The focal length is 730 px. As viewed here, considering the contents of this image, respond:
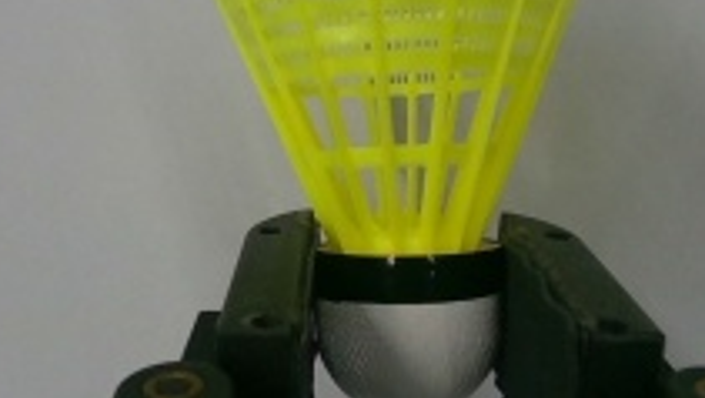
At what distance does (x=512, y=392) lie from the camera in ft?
0.30

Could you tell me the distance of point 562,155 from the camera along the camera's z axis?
143 mm

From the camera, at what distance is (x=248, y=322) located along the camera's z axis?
0.239 ft

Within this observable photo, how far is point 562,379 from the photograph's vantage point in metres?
0.07

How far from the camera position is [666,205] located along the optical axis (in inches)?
5.49

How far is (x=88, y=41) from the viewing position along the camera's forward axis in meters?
0.16

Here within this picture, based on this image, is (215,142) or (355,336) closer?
(355,336)

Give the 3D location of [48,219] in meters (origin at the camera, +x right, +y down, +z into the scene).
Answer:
(-0.063, 0.004, 0.147)

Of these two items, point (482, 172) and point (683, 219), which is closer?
point (482, 172)

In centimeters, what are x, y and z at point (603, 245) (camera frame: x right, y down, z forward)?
(4.7, 0.9, 13.8)

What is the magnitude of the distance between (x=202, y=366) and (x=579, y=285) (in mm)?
41

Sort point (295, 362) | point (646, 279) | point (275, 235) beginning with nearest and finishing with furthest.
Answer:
point (295, 362)
point (275, 235)
point (646, 279)

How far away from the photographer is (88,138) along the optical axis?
0.495ft

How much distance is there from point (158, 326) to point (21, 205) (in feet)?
0.13

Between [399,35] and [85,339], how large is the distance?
9.9 cm

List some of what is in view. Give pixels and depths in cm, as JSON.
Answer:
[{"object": "yellow shuttlecock", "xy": [395, 18], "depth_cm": 7.3}]

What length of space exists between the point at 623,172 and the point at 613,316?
2.91 inches

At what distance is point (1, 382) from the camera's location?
0.460 feet
